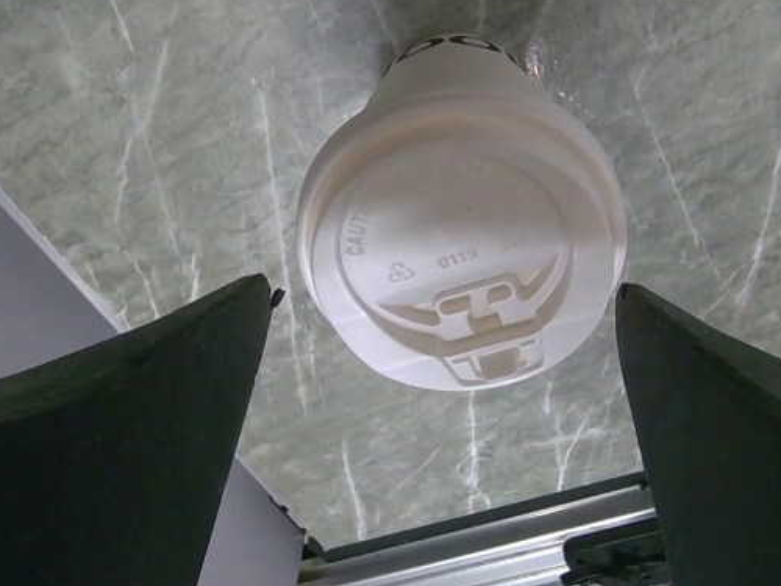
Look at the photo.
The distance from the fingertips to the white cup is 1.9 centimeters.
